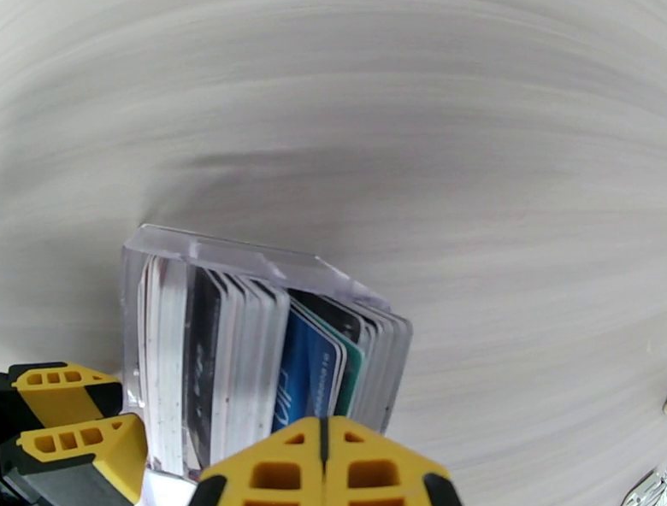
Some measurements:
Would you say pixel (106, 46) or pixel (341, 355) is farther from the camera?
Pixel (106, 46) is the farther one.
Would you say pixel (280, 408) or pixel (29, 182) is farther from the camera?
Pixel (29, 182) is the farther one.
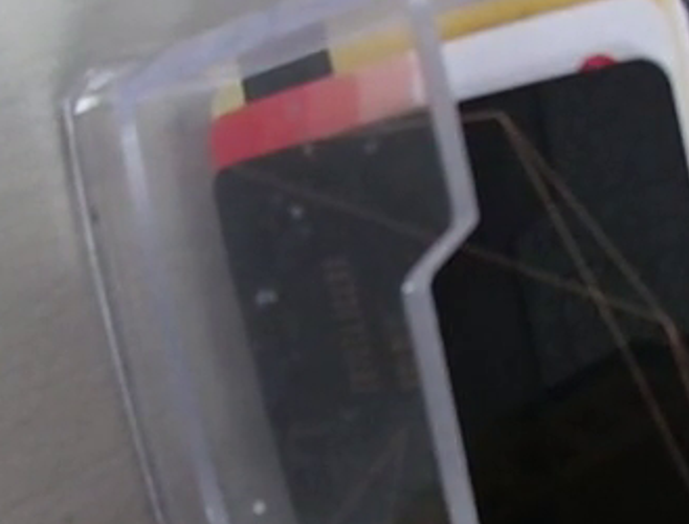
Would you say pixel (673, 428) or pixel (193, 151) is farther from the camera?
Pixel (193, 151) is the farther one.
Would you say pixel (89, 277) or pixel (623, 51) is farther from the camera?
Pixel (89, 277) is the farther one.
